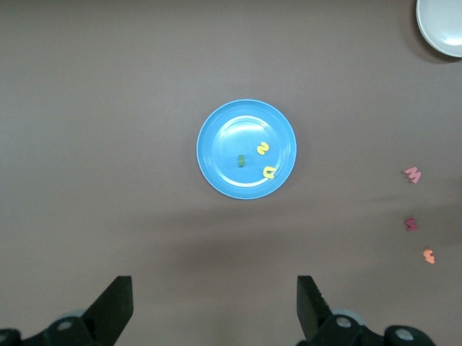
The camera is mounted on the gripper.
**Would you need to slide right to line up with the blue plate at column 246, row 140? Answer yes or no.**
Yes.

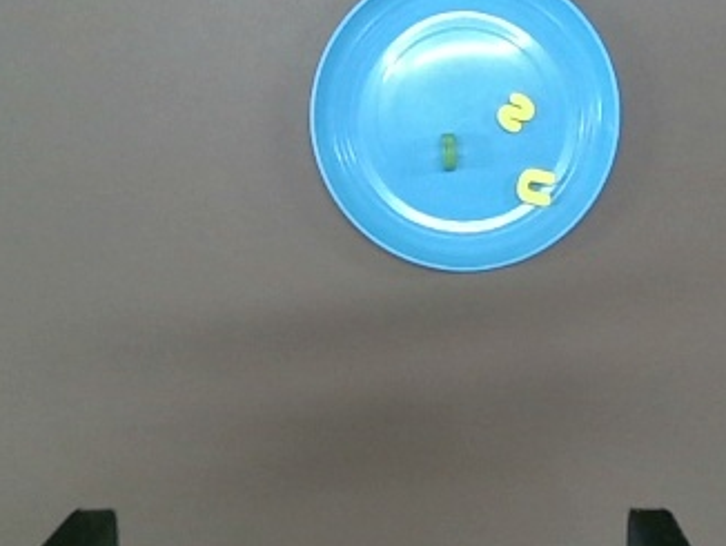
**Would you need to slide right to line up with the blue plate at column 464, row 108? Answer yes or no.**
Yes.

